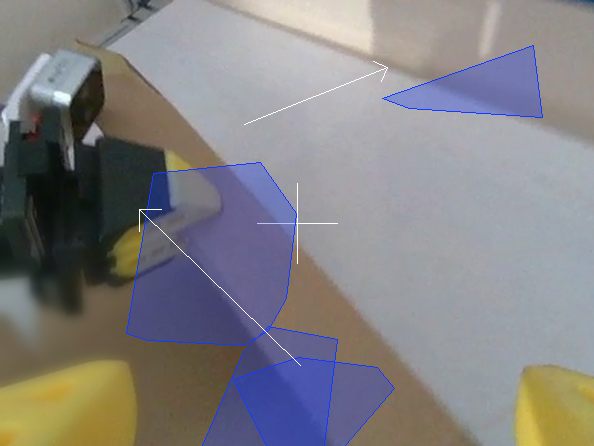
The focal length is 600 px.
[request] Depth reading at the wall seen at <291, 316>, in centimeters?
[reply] 27.3 centimetres
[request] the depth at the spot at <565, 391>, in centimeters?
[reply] 8.1 centimetres
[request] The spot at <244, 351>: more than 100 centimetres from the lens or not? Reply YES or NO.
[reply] NO
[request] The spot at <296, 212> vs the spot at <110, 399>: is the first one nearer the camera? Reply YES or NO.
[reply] NO
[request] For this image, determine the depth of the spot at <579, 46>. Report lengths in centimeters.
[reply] 49.5 centimetres
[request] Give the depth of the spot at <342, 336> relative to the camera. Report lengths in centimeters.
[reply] 26.1 centimetres
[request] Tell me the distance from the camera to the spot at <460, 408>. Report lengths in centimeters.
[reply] 42.1 centimetres
